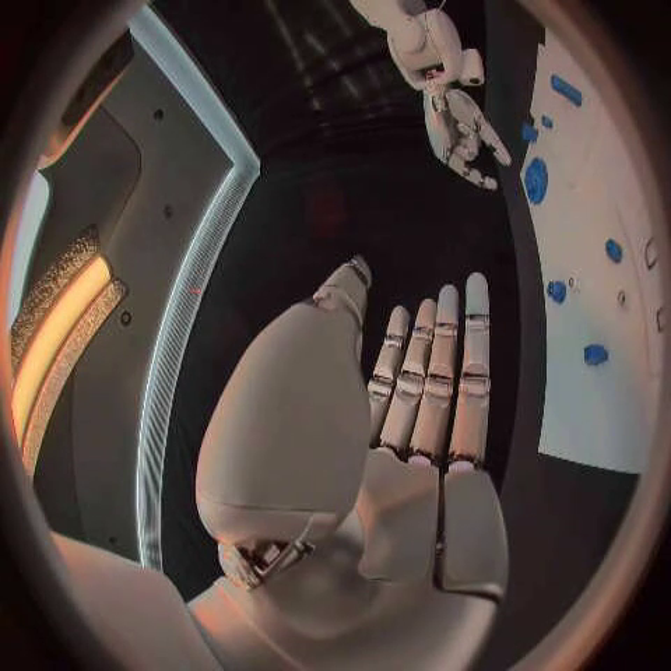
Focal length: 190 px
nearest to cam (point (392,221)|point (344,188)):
point (392,221)
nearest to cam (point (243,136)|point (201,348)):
point (201,348)
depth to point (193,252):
105.3 centimeters
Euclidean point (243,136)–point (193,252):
88.4 centimeters
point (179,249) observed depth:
99.6 centimeters
